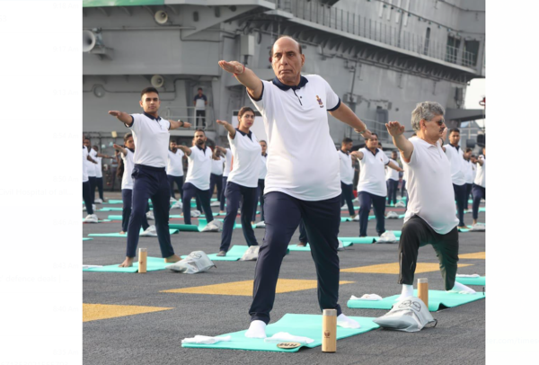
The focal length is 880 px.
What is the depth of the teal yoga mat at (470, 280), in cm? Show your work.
Edge pixels: (455, 279), (485, 281)
True size parallel to the image plane ≈ 33.2 cm
Size in the image = sqrt((485 - 455)^2 + (281 - 279)^2) = 30 px
Depth = focal length * true size / size in the image = 880 * 33.2 / 30 = 973.9 cm
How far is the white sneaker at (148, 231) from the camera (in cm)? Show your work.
Edge pixels: (139, 233), (157, 233)
True size parallel to the image plane ≈ 35.2 cm
Size in the image = 157 - 139 = 18 px
Depth = focal length * true size / size in the image = 880 * 35.2 / 18 = 1720.9 cm
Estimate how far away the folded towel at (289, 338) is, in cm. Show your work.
Edge pixels: (264, 338), (314, 340)
True size parallel to the image plane ≈ 34.3 cm
Size in the image = sqrt((314 - 264)^2 + (340 - 338)^2) = 50 px
Depth = focal length * true size / size in the image = 880 * 34.3 / 50 = 603.7 cm
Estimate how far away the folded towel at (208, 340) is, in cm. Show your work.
Edge pixels: (183, 339), (229, 340)
True size parallel to the image plane ≈ 31.7 cm
Size in the image = sqrt((229 - 183)^2 + (340 - 339)^2) = 46 px
Depth = focal length * true size / size in the image = 880 * 31.7 / 46 = 606.4 cm
